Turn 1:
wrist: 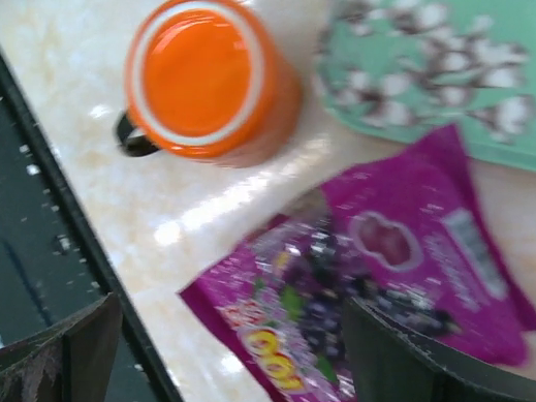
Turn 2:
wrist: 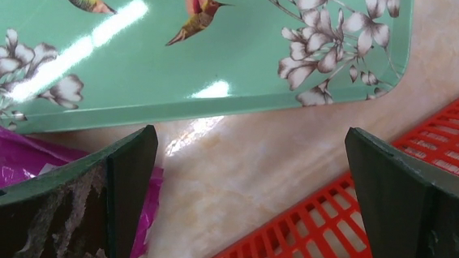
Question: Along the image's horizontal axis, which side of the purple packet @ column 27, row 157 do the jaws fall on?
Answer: right

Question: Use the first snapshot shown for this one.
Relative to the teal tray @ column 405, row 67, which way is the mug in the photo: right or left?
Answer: left

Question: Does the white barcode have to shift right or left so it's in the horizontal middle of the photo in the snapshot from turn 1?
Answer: left

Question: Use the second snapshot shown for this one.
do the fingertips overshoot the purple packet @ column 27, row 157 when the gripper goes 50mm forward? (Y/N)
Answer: Y

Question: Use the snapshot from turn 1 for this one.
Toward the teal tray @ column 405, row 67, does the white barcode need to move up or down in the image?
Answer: up

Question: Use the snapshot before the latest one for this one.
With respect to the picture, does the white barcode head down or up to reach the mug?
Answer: up

